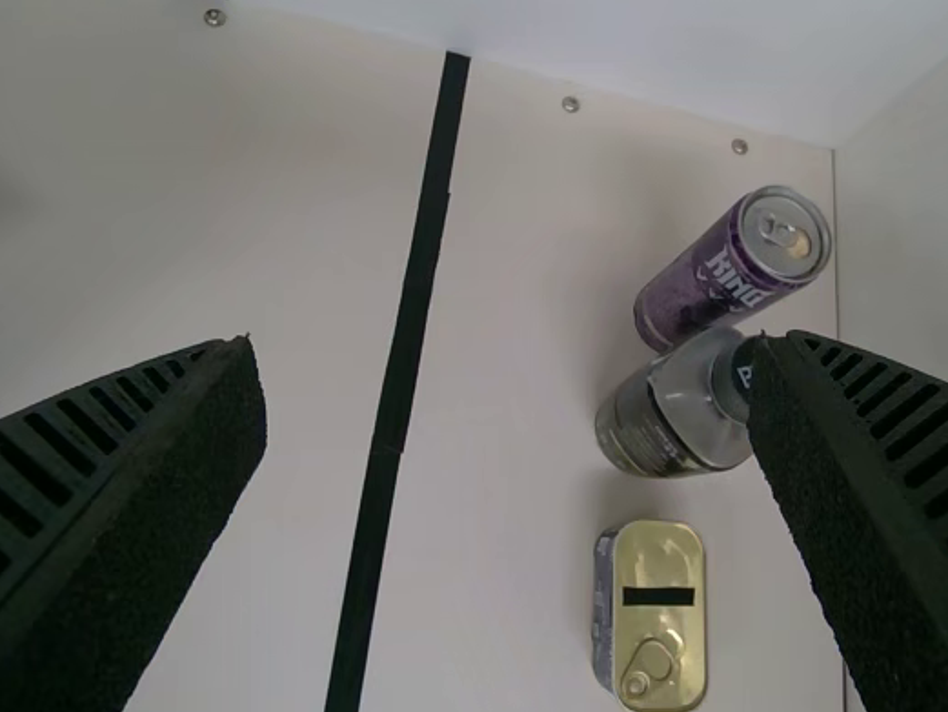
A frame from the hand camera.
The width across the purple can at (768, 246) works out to 2in.
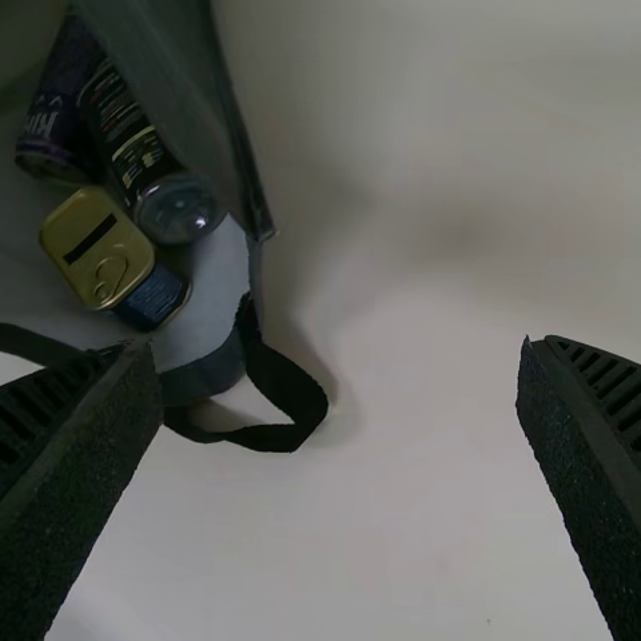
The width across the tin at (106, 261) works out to 2in.
